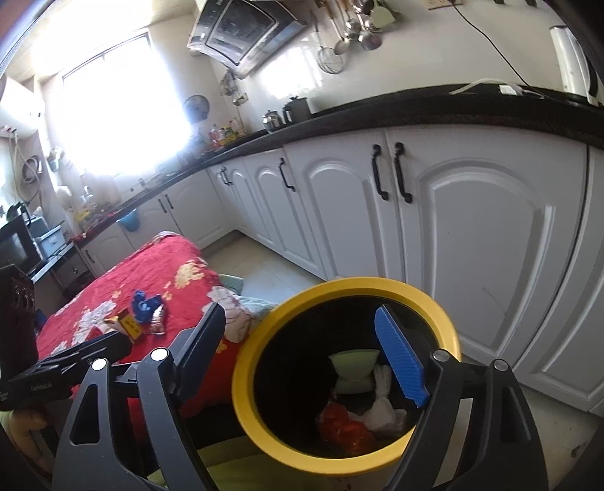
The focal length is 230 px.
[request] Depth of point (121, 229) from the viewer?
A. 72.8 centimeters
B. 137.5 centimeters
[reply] B. 137.5 centimeters
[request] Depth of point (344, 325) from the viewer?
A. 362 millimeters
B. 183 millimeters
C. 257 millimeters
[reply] A. 362 millimeters
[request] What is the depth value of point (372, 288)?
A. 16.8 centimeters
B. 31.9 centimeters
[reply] B. 31.9 centimeters
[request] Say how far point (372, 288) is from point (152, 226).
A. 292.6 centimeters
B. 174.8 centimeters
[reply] B. 174.8 centimeters
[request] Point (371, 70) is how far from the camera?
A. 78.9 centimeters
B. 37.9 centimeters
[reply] A. 78.9 centimeters
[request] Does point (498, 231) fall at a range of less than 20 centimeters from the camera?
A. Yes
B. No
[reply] B. No
